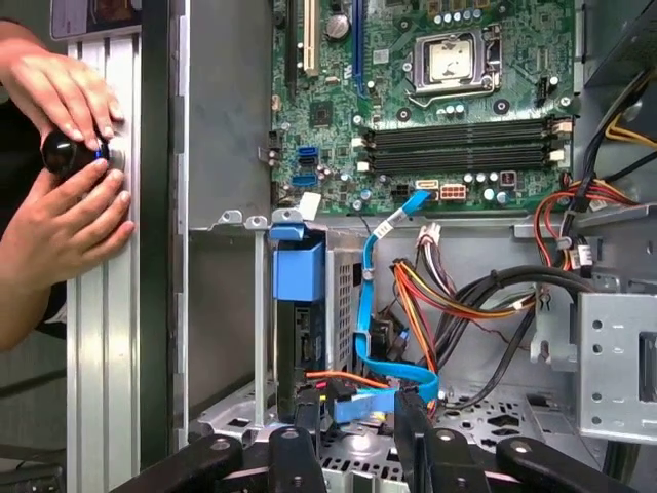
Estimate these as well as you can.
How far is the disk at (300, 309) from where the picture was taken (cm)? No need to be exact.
22
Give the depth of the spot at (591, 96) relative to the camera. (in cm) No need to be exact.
31
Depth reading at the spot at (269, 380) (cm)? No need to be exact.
23
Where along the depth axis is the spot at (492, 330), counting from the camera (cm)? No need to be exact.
33
